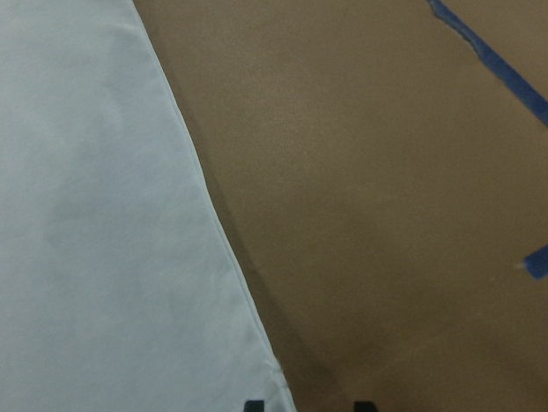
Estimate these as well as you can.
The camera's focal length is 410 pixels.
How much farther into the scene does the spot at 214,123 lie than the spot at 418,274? 5.0cm
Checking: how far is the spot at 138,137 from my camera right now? 23.0cm
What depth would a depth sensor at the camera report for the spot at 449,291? 17.4cm
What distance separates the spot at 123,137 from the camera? 23.1cm
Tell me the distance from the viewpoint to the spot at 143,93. 24.2cm
